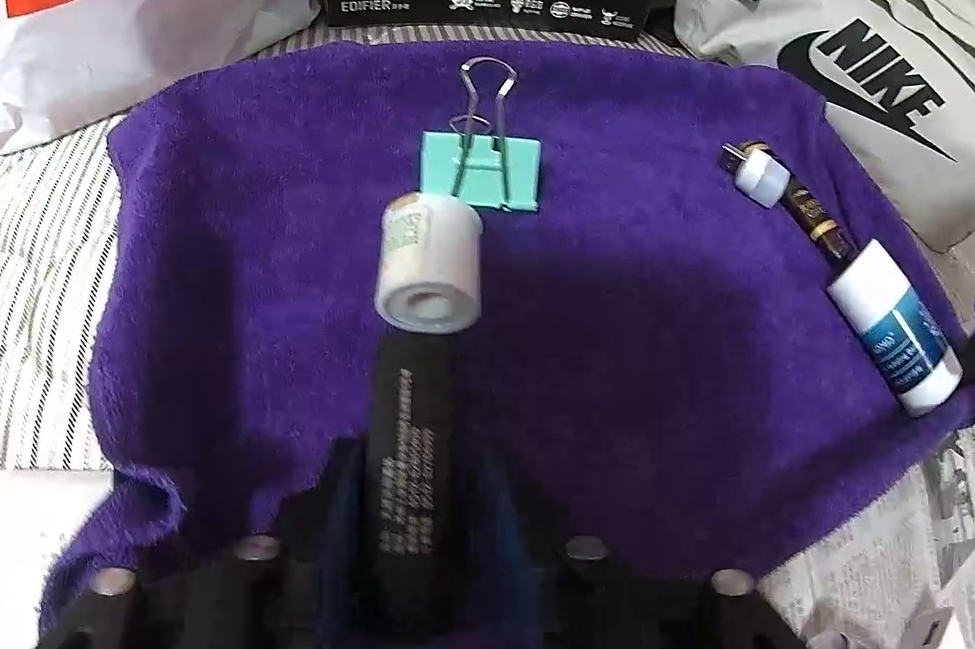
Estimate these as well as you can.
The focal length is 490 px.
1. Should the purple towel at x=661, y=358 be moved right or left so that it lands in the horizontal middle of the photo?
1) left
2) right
1
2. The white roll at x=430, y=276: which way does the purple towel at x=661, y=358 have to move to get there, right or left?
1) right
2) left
2
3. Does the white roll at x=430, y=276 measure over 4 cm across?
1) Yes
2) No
2
